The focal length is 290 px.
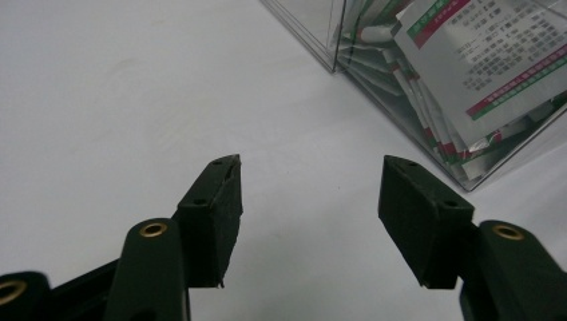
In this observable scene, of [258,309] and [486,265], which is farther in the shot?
[258,309]

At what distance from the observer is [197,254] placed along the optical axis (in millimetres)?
74

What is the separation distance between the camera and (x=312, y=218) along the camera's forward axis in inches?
6.45

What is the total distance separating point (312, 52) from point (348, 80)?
46 mm

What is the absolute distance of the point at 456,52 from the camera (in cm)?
14.7

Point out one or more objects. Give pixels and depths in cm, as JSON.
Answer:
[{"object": "box", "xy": [314, 34], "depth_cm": 26.7}]

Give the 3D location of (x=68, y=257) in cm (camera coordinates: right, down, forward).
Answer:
(-11.0, 4.9, 14.7)

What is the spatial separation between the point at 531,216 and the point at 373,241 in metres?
0.096

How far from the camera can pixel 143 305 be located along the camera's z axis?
0.048m

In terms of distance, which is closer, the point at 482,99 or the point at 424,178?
the point at 424,178

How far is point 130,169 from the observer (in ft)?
0.593

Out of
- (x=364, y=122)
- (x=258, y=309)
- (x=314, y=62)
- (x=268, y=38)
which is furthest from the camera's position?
(x=268, y=38)

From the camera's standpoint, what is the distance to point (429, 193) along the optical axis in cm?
7.6

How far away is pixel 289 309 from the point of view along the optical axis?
0.443 feet

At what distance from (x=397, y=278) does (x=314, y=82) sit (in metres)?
0.158

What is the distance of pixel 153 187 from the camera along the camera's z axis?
6.83 inches

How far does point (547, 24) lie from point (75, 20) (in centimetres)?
37.0

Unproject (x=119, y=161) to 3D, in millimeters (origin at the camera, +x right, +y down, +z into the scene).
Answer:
(-105, 0, 184)
